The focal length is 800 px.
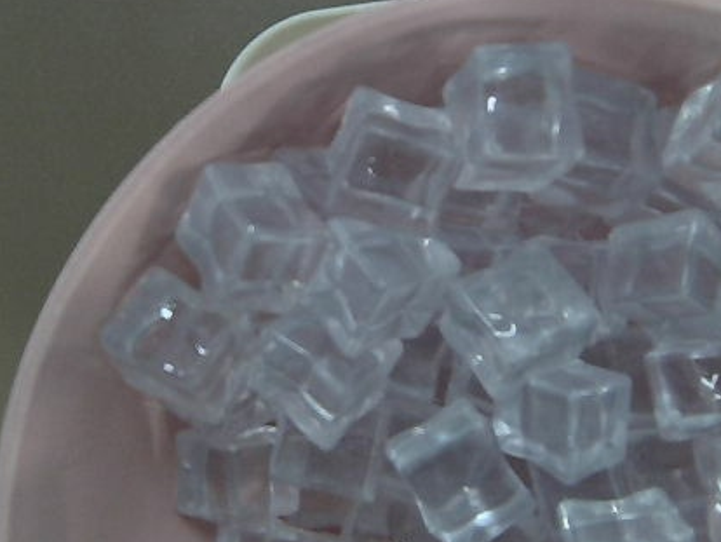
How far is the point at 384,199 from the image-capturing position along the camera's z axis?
16.4cm

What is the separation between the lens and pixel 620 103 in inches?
6.37

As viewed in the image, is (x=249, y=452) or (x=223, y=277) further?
(x=249, y=452)

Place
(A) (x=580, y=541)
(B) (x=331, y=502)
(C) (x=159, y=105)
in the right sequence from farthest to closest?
(C) (x=159, y=105) > (B) (x=331, y=502) > (A) (x=580, y=541)

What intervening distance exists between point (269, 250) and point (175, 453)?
0.07 meters

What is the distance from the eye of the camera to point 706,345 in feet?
0.56

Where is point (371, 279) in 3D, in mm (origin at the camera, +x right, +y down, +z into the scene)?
(2, 2, 160)

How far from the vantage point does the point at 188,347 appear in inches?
6.50

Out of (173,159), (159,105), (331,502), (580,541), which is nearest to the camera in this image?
(173,159)

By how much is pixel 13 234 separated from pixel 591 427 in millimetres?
179

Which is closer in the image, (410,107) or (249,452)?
(410,107)

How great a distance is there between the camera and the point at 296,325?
16.4 centimetres

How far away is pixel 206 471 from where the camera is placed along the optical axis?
0.20 m

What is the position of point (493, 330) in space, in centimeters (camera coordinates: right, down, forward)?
(2.8, 1.2, 17.0)

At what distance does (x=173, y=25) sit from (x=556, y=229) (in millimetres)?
142

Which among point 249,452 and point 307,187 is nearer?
point 307,187

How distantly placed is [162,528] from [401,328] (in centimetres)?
7.9

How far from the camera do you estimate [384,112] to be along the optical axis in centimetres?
16.4

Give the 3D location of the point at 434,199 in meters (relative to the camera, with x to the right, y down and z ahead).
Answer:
(0.015, -0.015, 0.165)

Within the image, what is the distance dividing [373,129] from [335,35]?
24 millimetres

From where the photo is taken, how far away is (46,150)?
9.75 inches

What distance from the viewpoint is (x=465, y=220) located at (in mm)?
167

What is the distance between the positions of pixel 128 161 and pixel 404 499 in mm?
134
